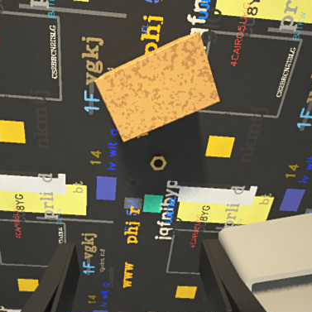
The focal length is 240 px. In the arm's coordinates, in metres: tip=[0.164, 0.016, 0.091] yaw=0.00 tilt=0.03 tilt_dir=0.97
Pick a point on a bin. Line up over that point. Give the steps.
Bin: pixel (287, 258)
Where the gripper would land: (133, 155)
Offset right in the image ≈ 0.159 m
Offset up in the image ≈ -0.099 m
Image right, in the arm's axes = (cos(yaw), sin(yaw)) = (cos(0.00), sin(0.00)) = (1.000, 0.000)
Image up, in the arm's axes = (-sin(yaw), cos(yaw)) = (0.000, 1.000)
Move = offset right × image right + offset up × image up = 0.159 × (1.000, 0.000) + (-0.099) × (0.000, 1.000) = (0.159, -0.099) m
New position = tip + move = (0.164, 0.016) + (0.159, -0.099) = (0.323, -0.083) m
Distance to move = √(0.159² + (-0.099)²) = 0.187 m
Lined up before moving (within 0.02 m)? 0.187 ≥ 0.02, so no
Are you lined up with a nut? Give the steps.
Nut: pixel (159, 165)
Where the gripper would land: (133, 155)
Offset right in the image ≈ 0.029 m
Offset up in the image ≈ -0.012 m
Image right, in the arm's axes = (cos(yaw), sin(yaw)) = (cos(0.00), sin(0.00)) = (1.000, 0.000)
Image up, in the arm's axes = (-sin(yaw), cos(yaw)) = (0.000, 1.000)
Move = offset right × image right + offset up × image up = 0.029 × (1.000, 0.000) + (-0.012) × (0.000, 1.000) = (0.029, -0.012) m
New position = tip + move = (0.164, 0.016) + (0.029, -0.012) = (0.193, 0.004) m
Distance to move = √(0.029² + (-0.012)²) = 0.031 m
Lined up (within 0.02 m)? 0.031 ≥ 0.02, so no
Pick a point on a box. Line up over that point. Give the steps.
Box: pixel (159, 87)
Where the gripper would land: (133, 155)
Offset right in the image ≈ 0.020 m
Offset up in the image ≈ 0.083 m
Image right, in the arm's axes = (cos(yaw), sin(yaw)) = (cos(0.00), sin(0.00)) = (1.000, 0.000)
Image up, in the arm's axes = (-sin(yaw), cos(yaw)) = (0.000, 1.000)
Move = offset right × image right + offset up × image up = 0.020 × (1.000, 0.000) + 0.083 × (0.000, 1.000) = (0.020, 0.083) m
New position = tip + move = (0.164, 0.016) + (0.020, 0.083) = (0.184, 0.099) m
Distance to move = √(0.020² + 0.083²) = 0.085 m
Lined up before moving (within 0.02 m)? 0.085 ≥ 0.02, so no
